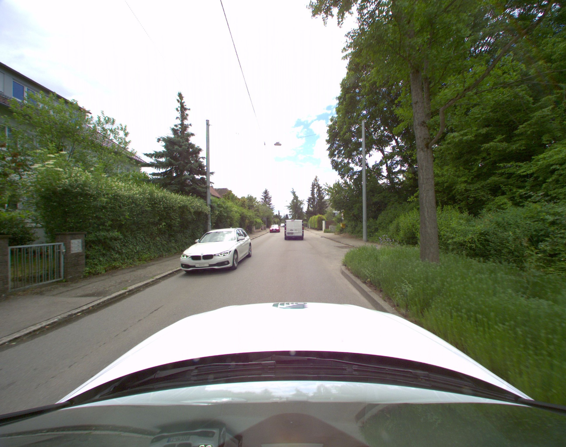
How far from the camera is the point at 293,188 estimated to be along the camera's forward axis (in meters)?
67.6

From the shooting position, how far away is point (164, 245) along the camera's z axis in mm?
10482

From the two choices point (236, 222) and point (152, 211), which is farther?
point (236, 222)

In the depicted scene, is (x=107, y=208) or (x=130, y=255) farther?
(x=130, y=255)

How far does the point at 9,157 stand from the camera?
5.40 m

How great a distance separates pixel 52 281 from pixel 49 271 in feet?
4.12

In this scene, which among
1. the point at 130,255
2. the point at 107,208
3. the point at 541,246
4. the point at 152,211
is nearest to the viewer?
the point at 541,246

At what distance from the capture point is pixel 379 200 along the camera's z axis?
683 inches

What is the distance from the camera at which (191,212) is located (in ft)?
39.3

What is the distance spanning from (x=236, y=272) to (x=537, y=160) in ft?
35.7

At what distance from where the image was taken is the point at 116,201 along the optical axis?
24.1 feet

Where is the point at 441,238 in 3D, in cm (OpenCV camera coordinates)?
(638, 66, 876)

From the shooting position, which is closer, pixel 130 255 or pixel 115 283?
pixel 115 283

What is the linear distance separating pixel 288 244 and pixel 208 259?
875 cm

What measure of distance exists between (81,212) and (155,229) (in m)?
3.63

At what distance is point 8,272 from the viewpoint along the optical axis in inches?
181

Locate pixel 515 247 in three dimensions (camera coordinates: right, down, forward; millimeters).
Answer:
(6248, 692, 5790)

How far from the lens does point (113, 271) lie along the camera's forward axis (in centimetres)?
700

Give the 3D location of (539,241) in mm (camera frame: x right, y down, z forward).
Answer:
(6674, 495, 5601)

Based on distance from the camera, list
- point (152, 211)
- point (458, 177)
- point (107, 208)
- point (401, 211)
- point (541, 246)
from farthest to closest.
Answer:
point (401, 211) → point (458, 177) → point (152, 211) → point (107, 208) → point (541, 246)

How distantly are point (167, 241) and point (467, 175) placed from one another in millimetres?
15098

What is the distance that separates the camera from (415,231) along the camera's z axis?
1047 centimetres

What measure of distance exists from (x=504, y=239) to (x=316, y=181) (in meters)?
59.8
